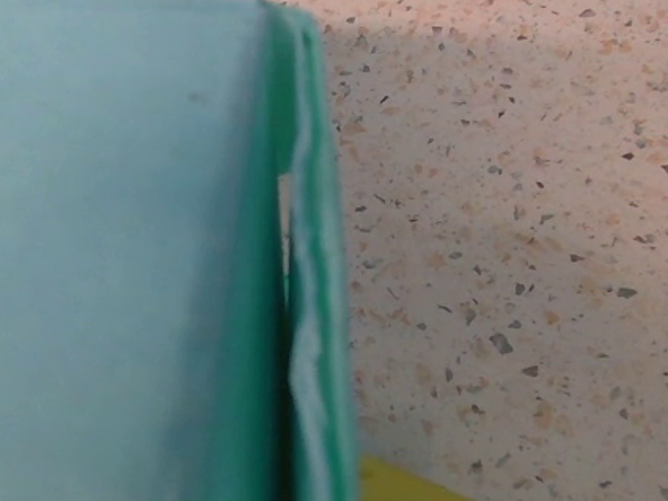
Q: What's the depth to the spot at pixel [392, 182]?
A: 5.7 inches
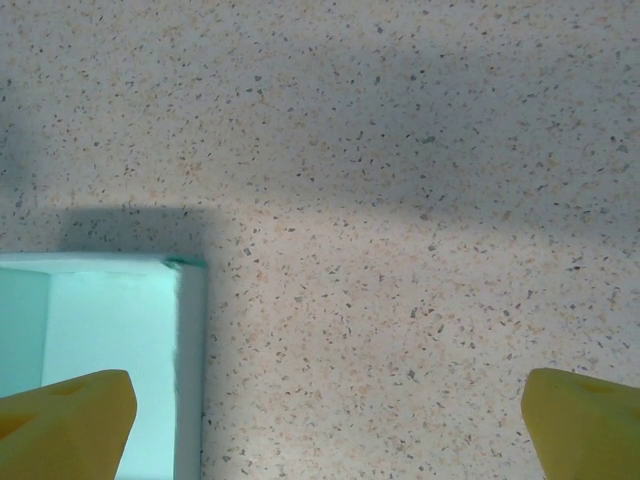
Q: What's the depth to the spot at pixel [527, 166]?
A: 8.3 inches
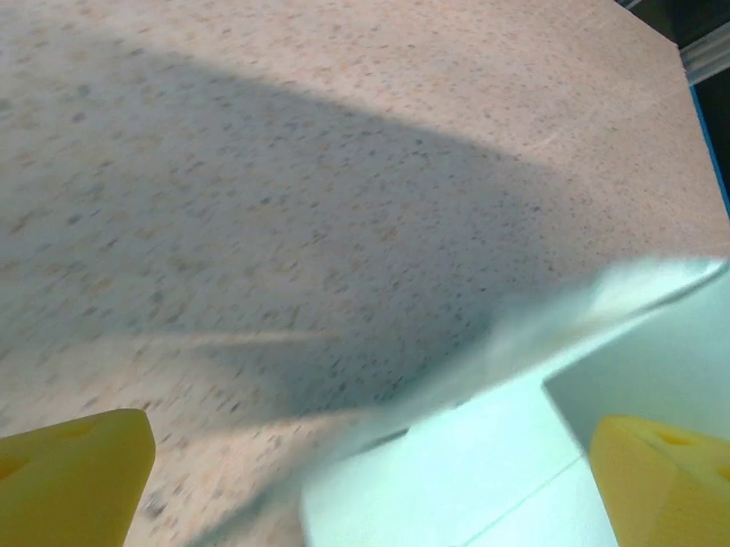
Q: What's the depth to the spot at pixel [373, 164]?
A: 9.5 inches
